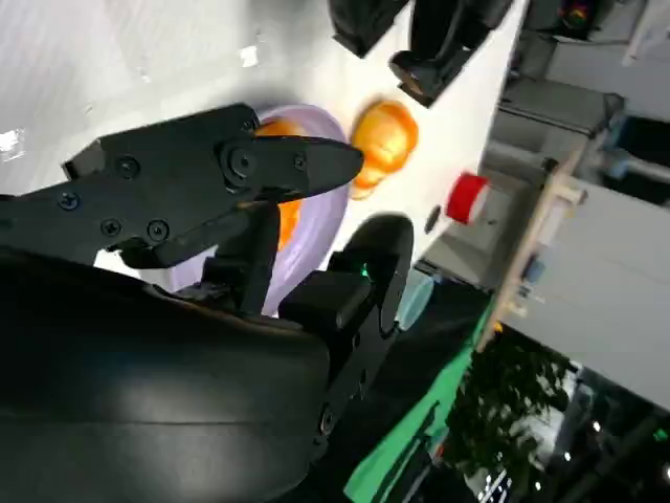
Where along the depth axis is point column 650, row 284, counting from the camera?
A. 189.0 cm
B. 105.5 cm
A. 189.0 cm
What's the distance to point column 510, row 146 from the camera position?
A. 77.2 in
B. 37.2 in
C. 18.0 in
A. 77.2 in
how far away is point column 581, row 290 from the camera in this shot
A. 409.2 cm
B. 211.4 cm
B. 211.4 cm
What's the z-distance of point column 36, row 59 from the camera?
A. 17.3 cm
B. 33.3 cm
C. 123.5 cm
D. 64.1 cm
A. 17.3 cm
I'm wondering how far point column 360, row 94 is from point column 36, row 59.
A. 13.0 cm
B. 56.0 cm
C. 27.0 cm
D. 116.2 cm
C. 27.0 cm
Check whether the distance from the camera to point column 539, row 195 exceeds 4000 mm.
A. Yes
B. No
B. No
